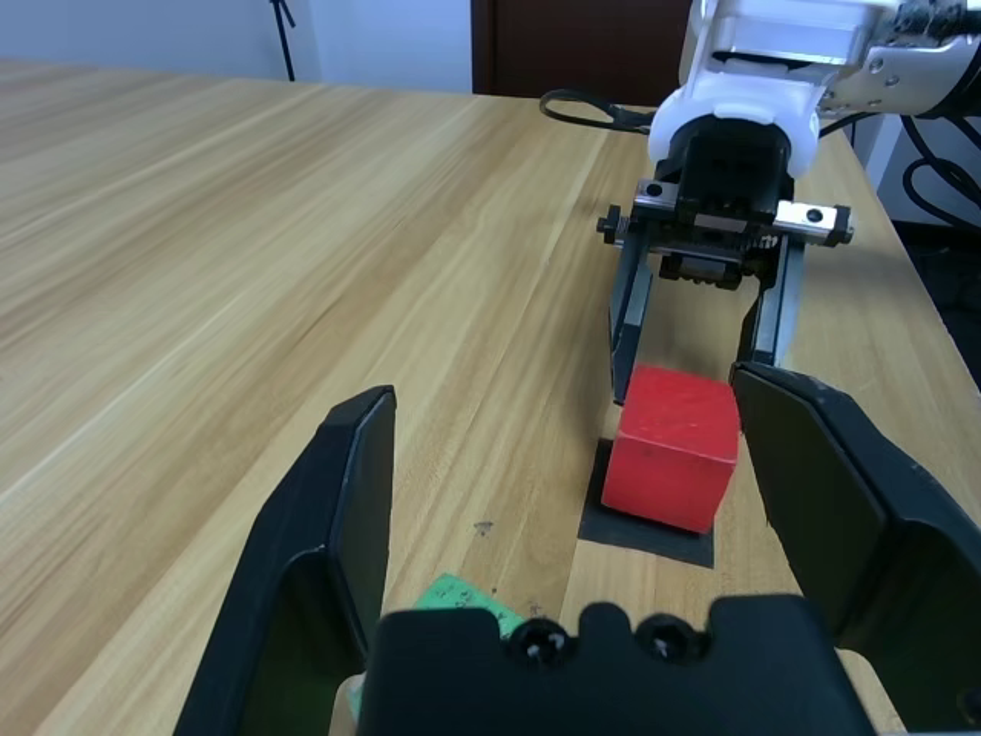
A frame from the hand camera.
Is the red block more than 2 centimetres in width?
yes

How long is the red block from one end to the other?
5.7 centimetres

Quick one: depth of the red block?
20.9 centimetres

